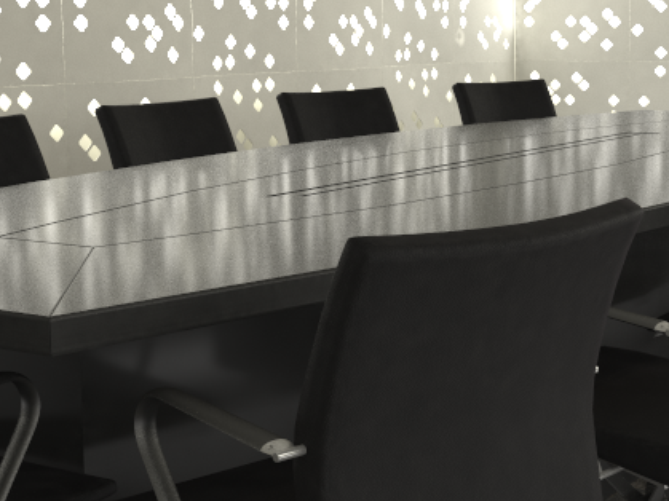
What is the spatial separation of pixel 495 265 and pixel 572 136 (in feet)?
7.43

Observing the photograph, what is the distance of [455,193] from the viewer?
95.1 inches

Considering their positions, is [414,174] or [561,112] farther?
[561,112]

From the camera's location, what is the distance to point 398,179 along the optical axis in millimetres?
2654

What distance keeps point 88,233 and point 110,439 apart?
30cm

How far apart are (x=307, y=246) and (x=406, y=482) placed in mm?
527

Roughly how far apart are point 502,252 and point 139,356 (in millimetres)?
709

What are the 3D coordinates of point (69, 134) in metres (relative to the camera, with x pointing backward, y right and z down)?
(-4.41, -0.81, -0.36)

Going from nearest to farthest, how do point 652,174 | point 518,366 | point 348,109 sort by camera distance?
point 518,366 → point 652,174 → point 348,109

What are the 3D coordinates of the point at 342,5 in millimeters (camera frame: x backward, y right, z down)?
(-5546, 33, -961)

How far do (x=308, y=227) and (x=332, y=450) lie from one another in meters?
0.72

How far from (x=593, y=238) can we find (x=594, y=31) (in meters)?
5.42

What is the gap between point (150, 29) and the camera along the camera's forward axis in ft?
15.3

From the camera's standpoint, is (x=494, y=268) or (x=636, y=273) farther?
(x=636, y=273)

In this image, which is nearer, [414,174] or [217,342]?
[217,342]

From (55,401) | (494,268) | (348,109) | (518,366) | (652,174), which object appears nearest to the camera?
(494,268)

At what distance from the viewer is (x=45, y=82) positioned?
433cm

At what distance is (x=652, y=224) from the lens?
2.23 m

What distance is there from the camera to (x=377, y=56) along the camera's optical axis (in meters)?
5.78

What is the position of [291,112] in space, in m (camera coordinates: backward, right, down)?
(-3.84, -0.11, -0.37)

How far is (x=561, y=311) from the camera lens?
1.50 m

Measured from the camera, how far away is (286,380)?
209 centimetres

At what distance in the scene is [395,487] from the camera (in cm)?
141
